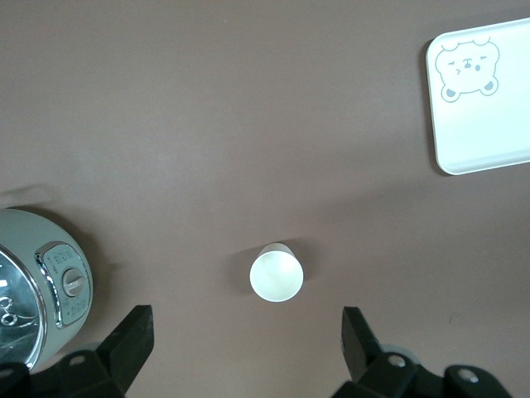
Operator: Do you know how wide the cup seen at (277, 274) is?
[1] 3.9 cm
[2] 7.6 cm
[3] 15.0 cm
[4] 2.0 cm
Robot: 2
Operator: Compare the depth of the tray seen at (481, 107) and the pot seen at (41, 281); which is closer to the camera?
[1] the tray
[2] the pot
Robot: 2
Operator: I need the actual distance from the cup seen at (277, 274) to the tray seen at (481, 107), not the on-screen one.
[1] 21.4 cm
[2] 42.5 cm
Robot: 2
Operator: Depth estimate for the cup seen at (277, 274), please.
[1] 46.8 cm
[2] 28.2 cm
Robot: 1
